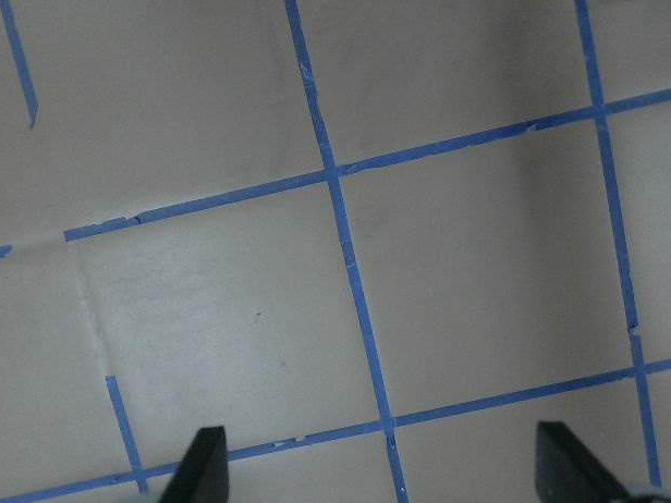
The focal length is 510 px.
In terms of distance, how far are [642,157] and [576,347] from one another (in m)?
0.179

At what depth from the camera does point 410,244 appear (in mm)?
456

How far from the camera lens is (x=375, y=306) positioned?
465 mm

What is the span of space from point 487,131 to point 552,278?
0.145m

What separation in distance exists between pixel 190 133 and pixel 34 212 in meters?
0.162

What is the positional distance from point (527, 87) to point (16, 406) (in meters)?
0.558

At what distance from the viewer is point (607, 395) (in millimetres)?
471

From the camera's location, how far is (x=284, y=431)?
1.589 ft

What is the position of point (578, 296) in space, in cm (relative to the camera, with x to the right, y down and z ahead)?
(22.1, 4.1, 45.8)

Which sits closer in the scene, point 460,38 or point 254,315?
point 460,38

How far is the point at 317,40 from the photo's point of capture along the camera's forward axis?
1.424ft

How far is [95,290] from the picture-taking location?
18.51 inches

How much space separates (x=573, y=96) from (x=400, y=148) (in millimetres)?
155

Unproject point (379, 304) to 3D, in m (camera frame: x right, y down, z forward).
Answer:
(0.041, 0.049, 0.465)

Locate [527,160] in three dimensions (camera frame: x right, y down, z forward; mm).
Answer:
(168, -80, 443)

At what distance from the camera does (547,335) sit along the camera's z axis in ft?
1.523

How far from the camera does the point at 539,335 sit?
46.4 centimetres

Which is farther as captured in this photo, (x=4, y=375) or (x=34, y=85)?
(x=4, y=375)

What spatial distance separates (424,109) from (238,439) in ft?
1.154

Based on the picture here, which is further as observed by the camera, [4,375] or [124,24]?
[4,375]

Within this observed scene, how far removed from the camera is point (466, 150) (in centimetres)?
44.3
